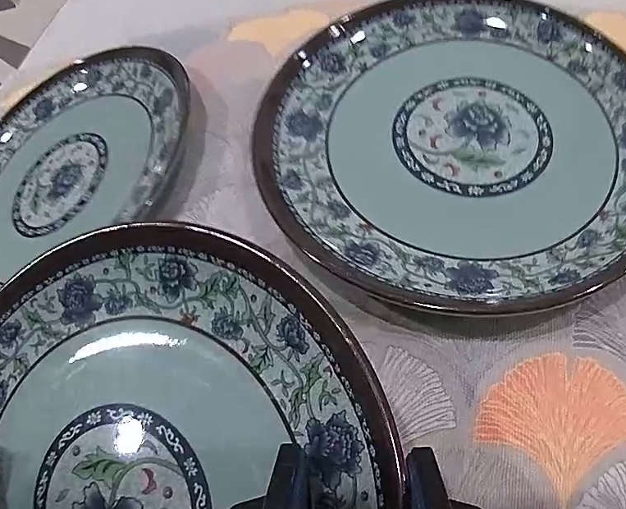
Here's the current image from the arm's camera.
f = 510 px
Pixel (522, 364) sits 15.6 cm from the camera.
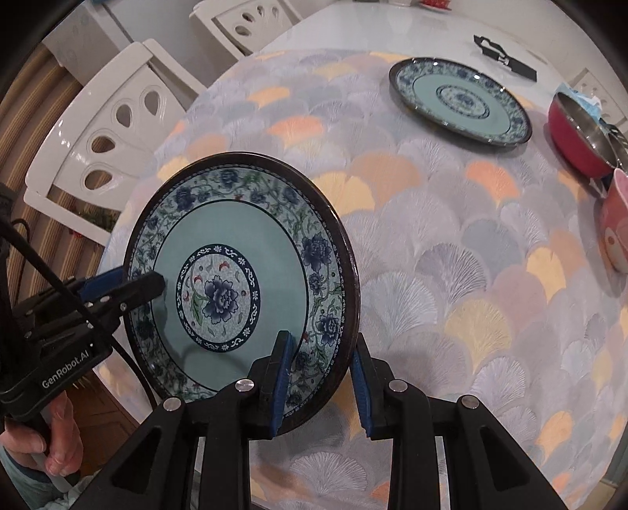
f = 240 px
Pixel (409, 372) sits 14.0 cm from the camera.
